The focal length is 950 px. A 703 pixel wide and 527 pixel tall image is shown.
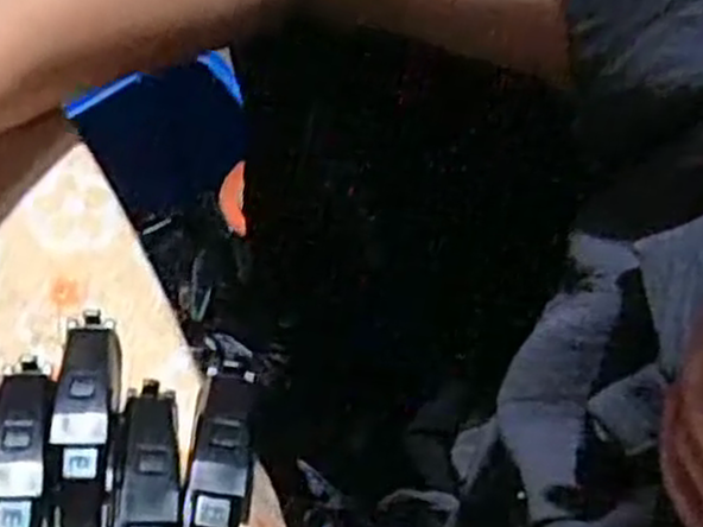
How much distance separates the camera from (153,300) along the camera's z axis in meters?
0.33

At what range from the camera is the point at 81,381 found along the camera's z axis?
0.973ft

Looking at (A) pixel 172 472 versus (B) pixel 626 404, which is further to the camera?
(A) pixel 172 472

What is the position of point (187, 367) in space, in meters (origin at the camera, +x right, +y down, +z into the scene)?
(-0.056, 0.036, 0.320)

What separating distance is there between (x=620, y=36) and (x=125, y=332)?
0.18 meters

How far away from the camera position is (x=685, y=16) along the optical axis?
0.27 metres

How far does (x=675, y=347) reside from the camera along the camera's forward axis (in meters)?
0.25

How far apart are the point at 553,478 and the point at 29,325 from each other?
0.19 meters

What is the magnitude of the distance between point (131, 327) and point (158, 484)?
0.198 feet

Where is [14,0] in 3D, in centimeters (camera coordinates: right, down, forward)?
(-10.8, -8.5, 30.1)

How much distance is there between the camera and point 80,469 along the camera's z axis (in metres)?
0.29

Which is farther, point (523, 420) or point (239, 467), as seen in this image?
point (523, 420)

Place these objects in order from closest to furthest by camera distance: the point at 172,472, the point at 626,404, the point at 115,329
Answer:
the point at 626,404, the point at 172,472, the point at 115,329

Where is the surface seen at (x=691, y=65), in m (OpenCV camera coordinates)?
(0.095, -0.056, 0.272)

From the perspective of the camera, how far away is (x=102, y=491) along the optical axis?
11.42 inches

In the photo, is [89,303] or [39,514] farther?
[89,303]

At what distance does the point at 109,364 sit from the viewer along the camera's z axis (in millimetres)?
308

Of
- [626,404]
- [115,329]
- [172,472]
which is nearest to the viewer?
[626,404]

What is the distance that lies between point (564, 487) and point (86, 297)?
17.5 cm

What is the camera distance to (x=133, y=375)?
0.32 meters

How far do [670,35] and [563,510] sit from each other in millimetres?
153

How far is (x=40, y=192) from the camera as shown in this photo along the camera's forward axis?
0.34 metres
